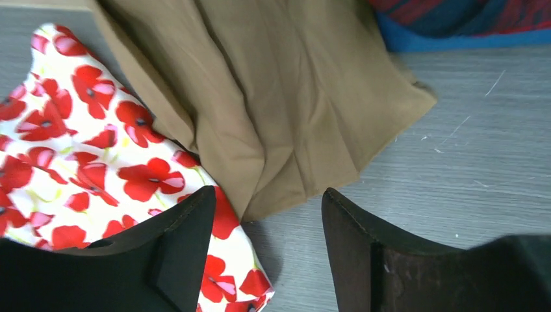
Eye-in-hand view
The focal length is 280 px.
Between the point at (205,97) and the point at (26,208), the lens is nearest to the point at (205,97).
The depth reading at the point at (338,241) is 0.113 metres.
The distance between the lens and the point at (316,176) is 0.278 metres.
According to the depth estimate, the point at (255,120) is 0.270 metres from the camera.
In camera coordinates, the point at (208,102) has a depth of 0.259 metres.
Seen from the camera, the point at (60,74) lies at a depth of 0.310 metres.
